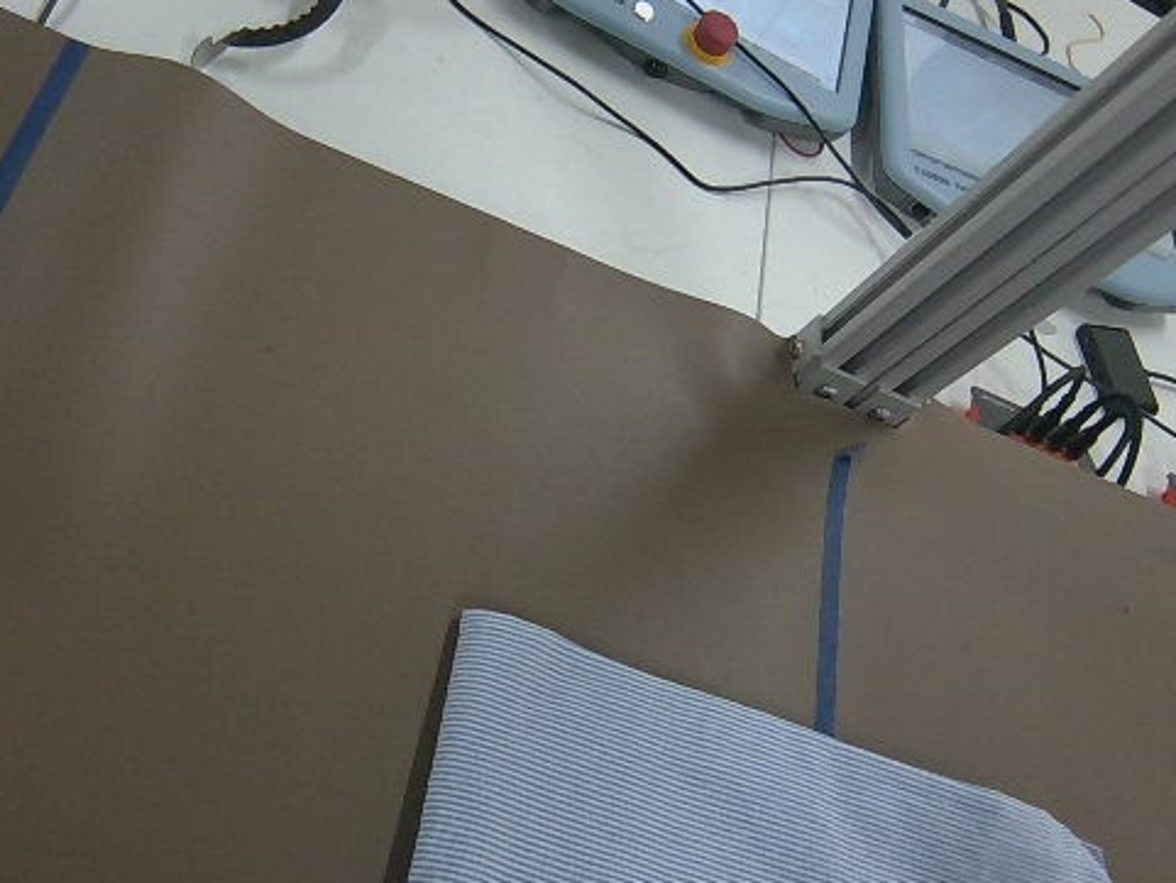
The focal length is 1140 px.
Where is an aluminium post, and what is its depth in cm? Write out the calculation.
Pixel: (1050, 162)
Endpoints: (1034, 134), (1139, 254)
Span in pixels = sqrt((1139 - 1034)^2 + (254 - 134)^2) = 159 px
Physical span ≈ 6.6 cm
Distance = focal length * physical span / span in pixels = 1140 * 6.6 / 159 = 47.3 cm
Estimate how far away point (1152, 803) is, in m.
0.548
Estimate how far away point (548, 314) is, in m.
0.531
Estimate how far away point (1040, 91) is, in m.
0.920
